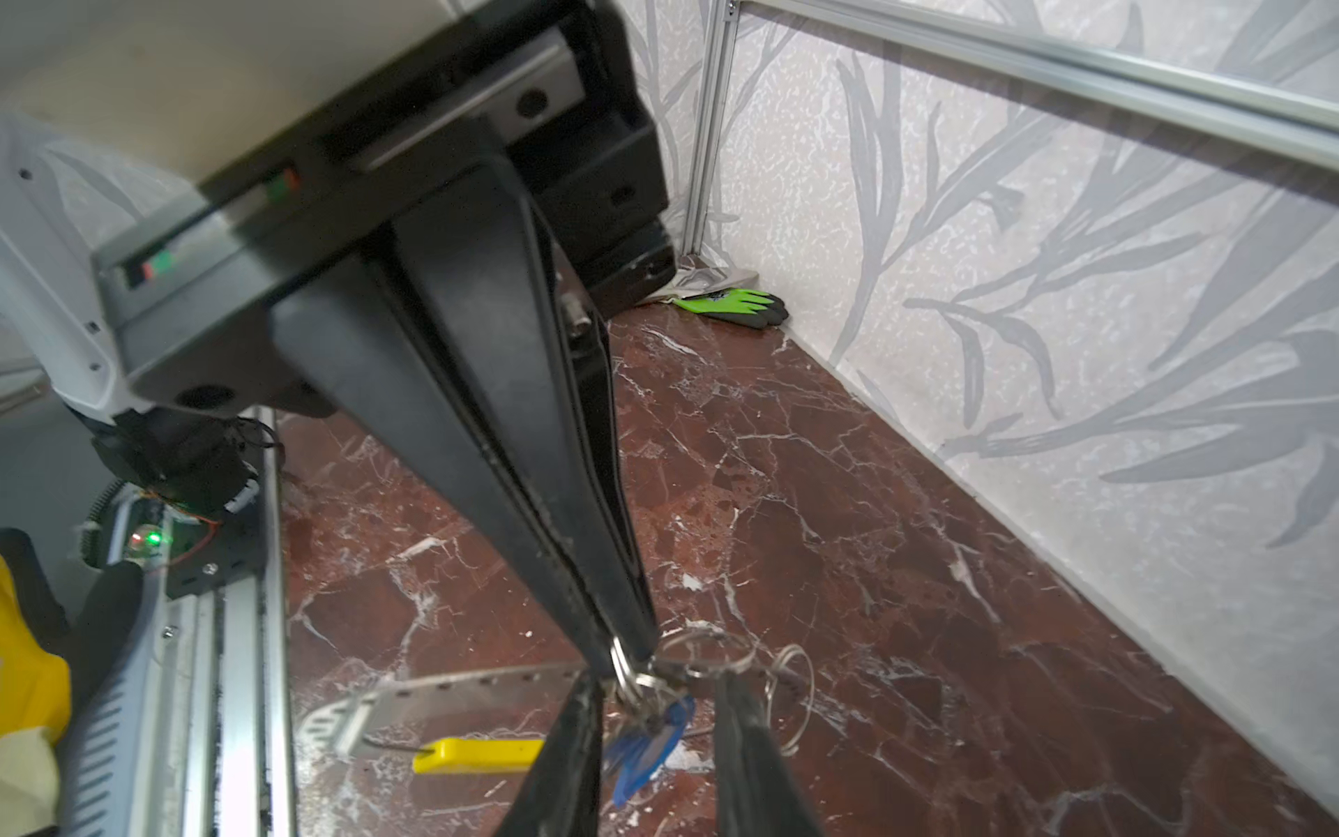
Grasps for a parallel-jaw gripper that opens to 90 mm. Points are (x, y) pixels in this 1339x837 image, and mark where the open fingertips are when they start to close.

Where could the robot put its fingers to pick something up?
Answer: [[421, 740], [424, 670]]

